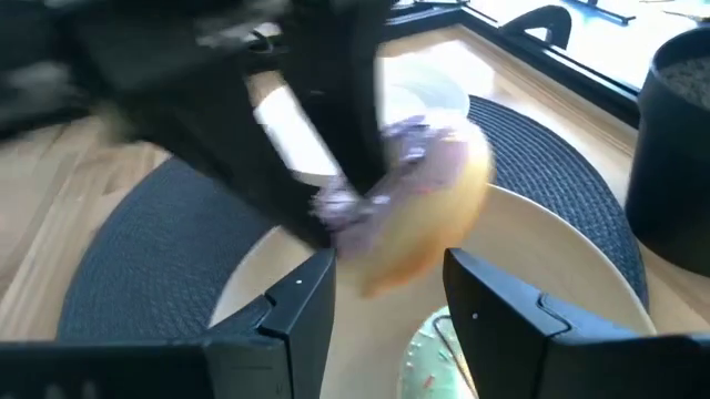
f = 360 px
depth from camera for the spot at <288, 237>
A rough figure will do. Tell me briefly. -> It's roughly 222 millimetres from the lens.
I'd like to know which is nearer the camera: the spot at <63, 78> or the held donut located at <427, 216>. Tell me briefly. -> Should be the spot at <63, 78>.
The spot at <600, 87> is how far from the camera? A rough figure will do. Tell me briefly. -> It's about 327 millimetres away.
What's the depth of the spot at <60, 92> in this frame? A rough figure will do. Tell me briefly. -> 82 millimetres from the camera.
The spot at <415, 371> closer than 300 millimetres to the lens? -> yes
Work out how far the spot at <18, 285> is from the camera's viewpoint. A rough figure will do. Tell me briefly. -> Estimated at 262 millimetres.
